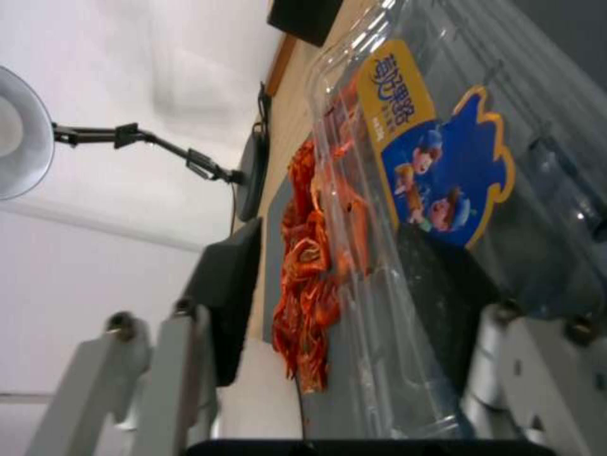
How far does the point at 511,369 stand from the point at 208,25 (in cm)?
59.6

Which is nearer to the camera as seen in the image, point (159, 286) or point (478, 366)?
point (478, 366)

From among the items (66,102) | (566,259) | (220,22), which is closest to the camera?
(566,259)

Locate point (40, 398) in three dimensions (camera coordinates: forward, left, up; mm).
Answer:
(884, 762, -358)

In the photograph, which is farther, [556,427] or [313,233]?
[313,233]

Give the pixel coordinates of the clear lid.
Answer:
[436,159]

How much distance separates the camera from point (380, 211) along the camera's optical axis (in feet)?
0.77

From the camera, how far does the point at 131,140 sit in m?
0.62

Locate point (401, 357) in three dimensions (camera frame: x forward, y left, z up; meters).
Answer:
(0.197, -0.061, -0.060)

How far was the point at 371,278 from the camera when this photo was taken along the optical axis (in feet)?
0.77

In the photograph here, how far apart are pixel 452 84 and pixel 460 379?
148mm

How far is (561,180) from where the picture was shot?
0.13 metres

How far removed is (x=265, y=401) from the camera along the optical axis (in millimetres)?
290

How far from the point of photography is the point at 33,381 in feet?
2.91

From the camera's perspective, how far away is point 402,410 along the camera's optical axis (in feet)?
0.62

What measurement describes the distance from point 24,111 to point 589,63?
505mm

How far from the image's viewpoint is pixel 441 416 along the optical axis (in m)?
0.17

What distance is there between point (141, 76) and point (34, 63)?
0.620ft
